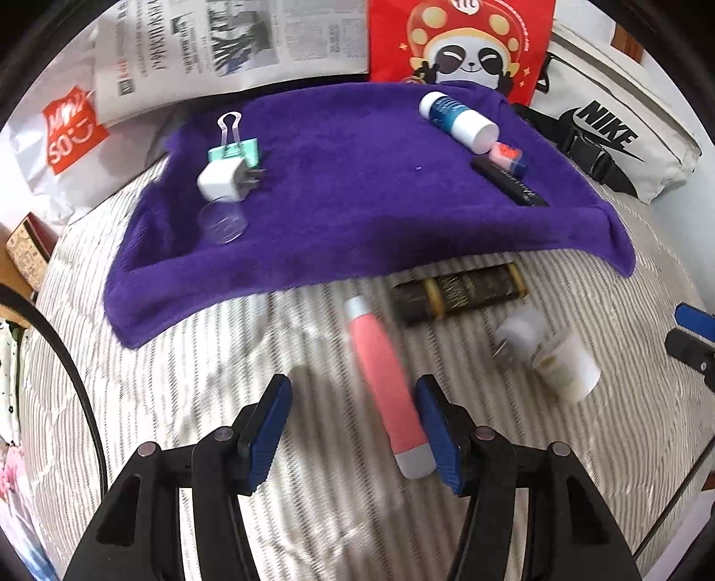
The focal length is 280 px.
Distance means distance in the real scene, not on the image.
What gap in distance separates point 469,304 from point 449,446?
76 millimetres

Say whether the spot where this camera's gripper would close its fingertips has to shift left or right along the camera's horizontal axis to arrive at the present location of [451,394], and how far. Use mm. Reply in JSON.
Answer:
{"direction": "right", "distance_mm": 46}

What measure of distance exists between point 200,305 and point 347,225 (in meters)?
0.090

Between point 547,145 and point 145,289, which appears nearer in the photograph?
point 145,289

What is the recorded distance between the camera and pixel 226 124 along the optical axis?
198 millimetres

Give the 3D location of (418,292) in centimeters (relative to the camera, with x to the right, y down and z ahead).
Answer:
(3.2, -0.9, 13.0)

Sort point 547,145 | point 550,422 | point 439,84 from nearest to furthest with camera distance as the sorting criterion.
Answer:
1. point 550,422
2. point 547,145
3. point 439,84

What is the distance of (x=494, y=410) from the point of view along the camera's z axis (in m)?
0.113

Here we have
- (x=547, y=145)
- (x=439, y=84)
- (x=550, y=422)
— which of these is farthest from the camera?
(x=439, y=84)

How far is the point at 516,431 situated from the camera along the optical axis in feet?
0.351

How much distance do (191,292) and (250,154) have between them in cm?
12.8

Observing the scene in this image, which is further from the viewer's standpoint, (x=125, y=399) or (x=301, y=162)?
(x=301, y=162)

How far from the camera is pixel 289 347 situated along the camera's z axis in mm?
130

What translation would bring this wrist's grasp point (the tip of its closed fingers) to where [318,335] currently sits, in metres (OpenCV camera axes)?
(-0.016, -0.022, 0.002)

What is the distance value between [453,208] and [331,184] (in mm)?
92

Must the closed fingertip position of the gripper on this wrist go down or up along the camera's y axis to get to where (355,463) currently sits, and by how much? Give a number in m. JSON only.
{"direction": "down", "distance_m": 0.032}

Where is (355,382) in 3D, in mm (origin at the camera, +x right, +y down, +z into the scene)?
(2, 33, 122)

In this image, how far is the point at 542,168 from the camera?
0.597 feet

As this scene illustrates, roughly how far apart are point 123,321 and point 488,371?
0.199 meters

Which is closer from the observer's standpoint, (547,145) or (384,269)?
(384,269)

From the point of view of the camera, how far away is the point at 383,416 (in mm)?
110

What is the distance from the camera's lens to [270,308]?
0.457 ft

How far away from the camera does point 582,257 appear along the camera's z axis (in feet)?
0.499

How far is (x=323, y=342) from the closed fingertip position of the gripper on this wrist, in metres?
0.023

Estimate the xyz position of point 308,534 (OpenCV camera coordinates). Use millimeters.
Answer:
(-19, 99, 90)

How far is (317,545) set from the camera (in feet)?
0.286

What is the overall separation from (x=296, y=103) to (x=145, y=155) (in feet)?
0.590
